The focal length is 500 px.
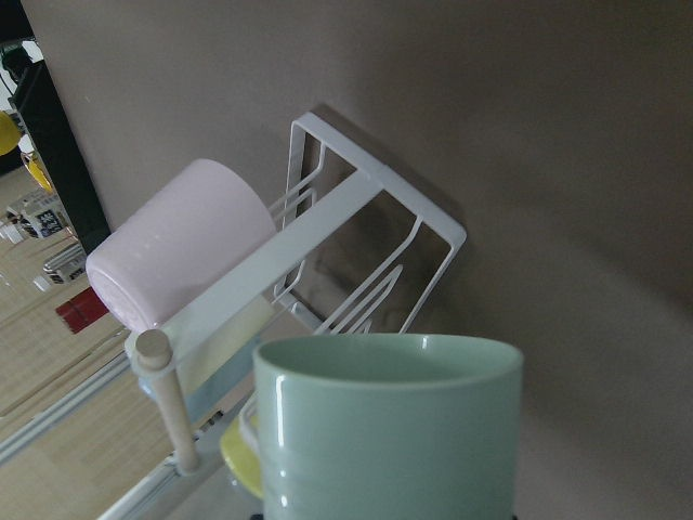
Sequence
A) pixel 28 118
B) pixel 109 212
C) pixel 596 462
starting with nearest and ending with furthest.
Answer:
1. pixel 596 462
2. pixel 28 118
3. pixel 109 212

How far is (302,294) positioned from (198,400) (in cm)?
14.5

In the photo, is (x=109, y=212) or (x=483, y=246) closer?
(x=483, y=246)

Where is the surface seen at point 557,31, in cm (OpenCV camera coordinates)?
(8.3, -9.1, 19.8)

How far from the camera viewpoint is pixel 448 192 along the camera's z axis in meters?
0.29

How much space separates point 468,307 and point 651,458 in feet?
0.46

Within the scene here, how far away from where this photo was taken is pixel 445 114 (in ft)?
0.84

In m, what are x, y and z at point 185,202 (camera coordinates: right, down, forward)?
(-0.086, -0.032, 0.268)

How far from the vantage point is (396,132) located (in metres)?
0.29

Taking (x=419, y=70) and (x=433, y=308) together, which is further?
(x=433, y=308)

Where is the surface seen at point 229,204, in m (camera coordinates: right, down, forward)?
(-0.065, -0.032, 0.277)

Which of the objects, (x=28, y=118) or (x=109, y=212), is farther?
(x=109, y=212)

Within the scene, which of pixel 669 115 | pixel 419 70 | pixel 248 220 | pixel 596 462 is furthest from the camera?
pixel 596 462

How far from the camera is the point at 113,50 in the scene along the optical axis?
0.45m

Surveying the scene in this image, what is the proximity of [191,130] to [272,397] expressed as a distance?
14.66 inches

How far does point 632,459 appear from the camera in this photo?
31.6cm

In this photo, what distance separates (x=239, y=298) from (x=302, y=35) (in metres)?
0.16

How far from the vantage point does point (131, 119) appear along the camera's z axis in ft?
1.68

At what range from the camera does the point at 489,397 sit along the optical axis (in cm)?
11.9

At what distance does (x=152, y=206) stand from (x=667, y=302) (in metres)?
0.26

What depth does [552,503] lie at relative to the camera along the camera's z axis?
410 mm

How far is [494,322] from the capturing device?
0.33m

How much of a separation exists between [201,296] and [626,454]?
0.28m
